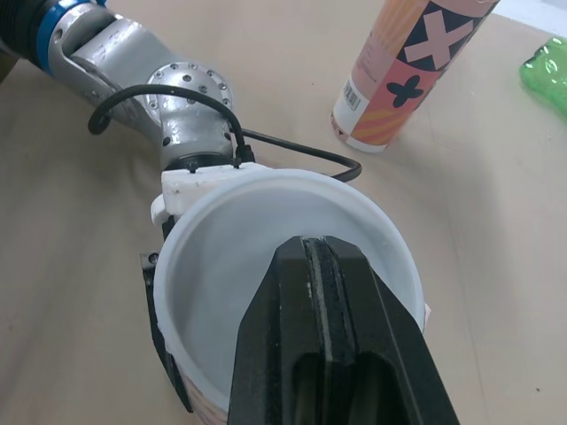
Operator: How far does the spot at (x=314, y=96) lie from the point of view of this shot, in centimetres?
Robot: Looks like 35 centimetres.
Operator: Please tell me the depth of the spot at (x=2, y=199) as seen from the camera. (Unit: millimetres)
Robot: Depth: 223 millimetres.
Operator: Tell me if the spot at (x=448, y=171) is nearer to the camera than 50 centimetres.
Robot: Yes.
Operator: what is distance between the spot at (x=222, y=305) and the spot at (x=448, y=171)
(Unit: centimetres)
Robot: ~31 centimetres
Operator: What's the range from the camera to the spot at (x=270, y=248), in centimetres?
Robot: Approximately 10 centimetres.
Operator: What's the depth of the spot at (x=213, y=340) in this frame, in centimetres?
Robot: Around 9 centimetres.
